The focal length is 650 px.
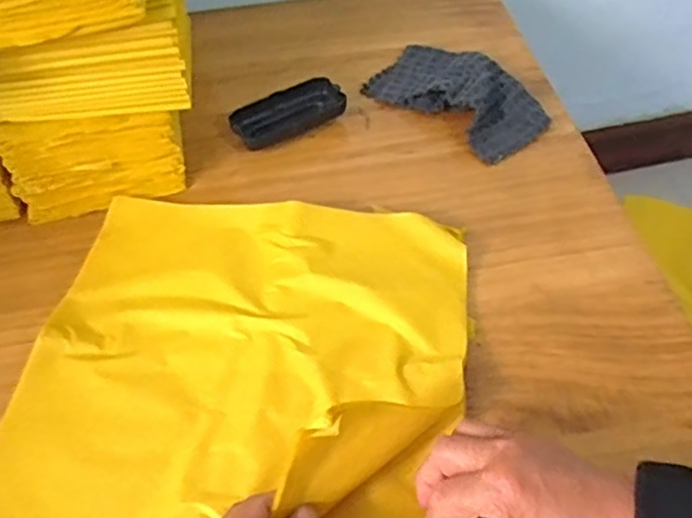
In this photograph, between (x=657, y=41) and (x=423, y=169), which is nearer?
(x=423, y=169)

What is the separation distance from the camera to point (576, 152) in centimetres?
60.7

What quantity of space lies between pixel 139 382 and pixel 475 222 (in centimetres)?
29.9

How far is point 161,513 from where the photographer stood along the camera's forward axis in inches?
16.12

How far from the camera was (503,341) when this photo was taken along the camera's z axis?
48.3 centimetres

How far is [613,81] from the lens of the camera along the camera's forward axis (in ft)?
3.64

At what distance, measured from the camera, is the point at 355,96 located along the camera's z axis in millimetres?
669

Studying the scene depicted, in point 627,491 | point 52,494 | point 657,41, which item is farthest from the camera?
point 657,41

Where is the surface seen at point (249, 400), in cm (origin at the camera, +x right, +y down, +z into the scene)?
(-6.7, 9.9, 45.4)

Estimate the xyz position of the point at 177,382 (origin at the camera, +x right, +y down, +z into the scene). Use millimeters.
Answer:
(-121, 89, 468)

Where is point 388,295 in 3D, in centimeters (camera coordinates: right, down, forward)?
(3.2, 2.8, 49.9)

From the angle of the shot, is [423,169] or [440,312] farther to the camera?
[423,169]

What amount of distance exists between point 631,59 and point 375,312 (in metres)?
0.83

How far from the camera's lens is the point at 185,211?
566 mm

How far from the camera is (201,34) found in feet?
2.50

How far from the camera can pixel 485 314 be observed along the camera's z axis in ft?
1.64

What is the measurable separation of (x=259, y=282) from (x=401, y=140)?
210 millimetres

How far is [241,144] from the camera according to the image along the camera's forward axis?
2.051 feet

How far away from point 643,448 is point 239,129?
17.21 inches

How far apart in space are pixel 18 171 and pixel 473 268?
1.277ft

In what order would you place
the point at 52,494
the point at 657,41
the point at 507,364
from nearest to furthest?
the point at 52,494 → the point at 507,364 → the point at 657,41

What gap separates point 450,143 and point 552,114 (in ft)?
0.36

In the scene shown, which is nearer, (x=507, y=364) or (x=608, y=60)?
(x=507, y=364)
